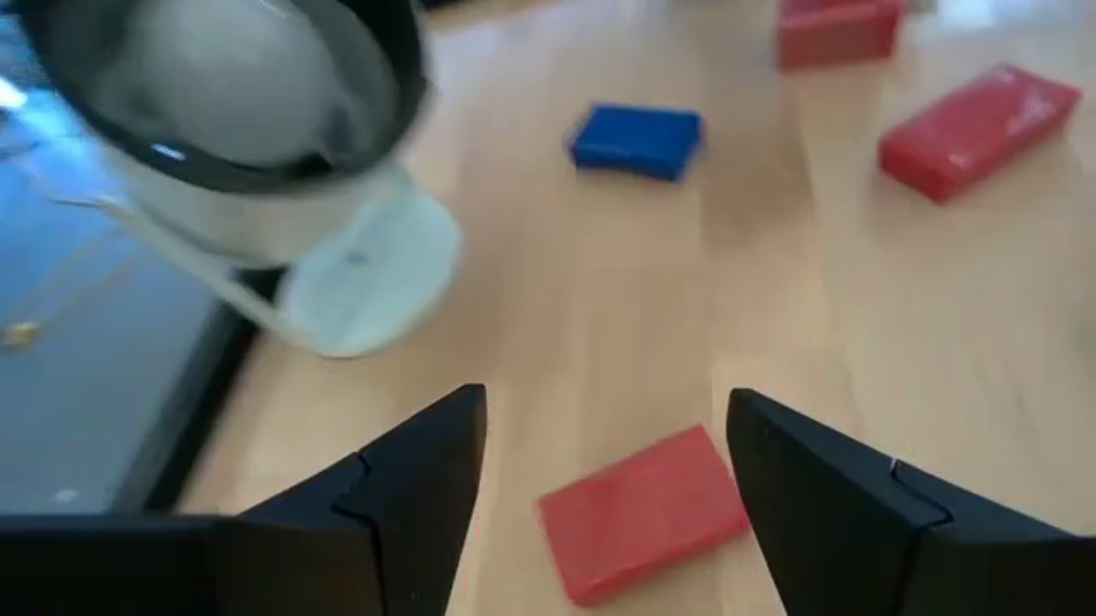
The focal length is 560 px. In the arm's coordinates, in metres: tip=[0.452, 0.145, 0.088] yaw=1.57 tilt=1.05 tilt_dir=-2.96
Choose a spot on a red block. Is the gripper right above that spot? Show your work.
Red block: pixel (644, 512)
Spot straight below the gripper: (667, 530)
Error right in the picture ≈ -0.006 m
Error up in the picture ≈ 0.006 m
Picture right, in the arm's axes = (cos(yaw), sin(yaw)) = (cos(1.57), sin(1.57)) = (0.001, 1.000)
Picture up, in the arm's axes = (-sin(yaw), cos(yaw)) = (-1.000, 0.001)
Move = error right × picture right + error up × picture up = -0.006 × (0.001, 1.000) + 0.006 × (-1.000, 0.001) = (-0.006, -0.006) m
Target = tip + move = (0.452, 0.145) + (-0.006, -0.006) = (0.446, 0.139) m
Distance to move = √((-0.006)² + (-0.006)²) = 0.008 m
Lined up (within 0.02 m)? 0.008 < 0.02, so yes
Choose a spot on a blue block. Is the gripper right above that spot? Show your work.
Blue block: pixel (639, 139)
Spot straight below the gripper: (667, 530)
Error right in the picture ≈ 0.011 m (measured in the arm's xy plane; from this camera angle, the point appears left of the landing spot)
Error up in the picture ≈ 0.185 m
Picture right, in the arm's axes = (cos(yaw), sin(yaw)) = (cos(1.57), sin(1.57)) = (0.001, 1.000)
Picture up, in the arm's axes = (-sin(yaw), cos(yaw)) = (-1.000, 0.001)
Move = error right × picture right + error up × picture up = 0.011 × (0.001, 1.000) + 0.185 × (-1.000, 0.001) = (-0.185, 0.011) m
Target = tip + move = (0.452, 0.145) + (-0.185, 0.011) = (0.267, 0.156) m
Distance to move = √((-0.185)² + 0.011²) = 0.185 m
Lined up (within 0.02 m)? 0.185 ≥ 0.02, so no
